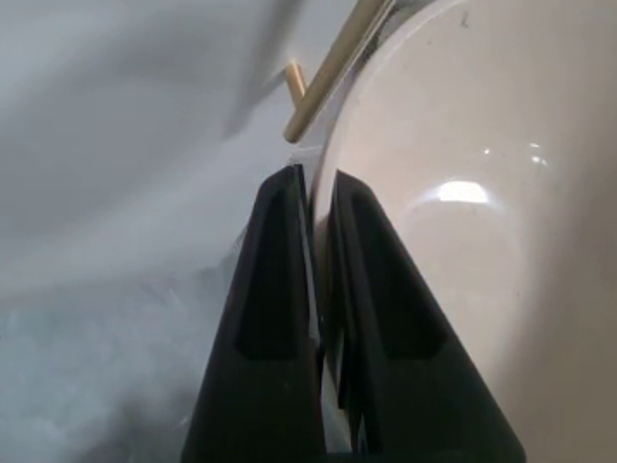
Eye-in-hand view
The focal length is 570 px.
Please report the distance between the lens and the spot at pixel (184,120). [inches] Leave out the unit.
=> 12.3
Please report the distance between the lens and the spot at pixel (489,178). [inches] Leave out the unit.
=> 7.2
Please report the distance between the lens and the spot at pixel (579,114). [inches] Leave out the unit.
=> 6.9
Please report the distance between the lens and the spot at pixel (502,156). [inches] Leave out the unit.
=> 7.1
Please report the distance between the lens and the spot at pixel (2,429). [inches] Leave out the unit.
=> 27.0
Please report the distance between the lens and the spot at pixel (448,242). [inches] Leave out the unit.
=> 7.0
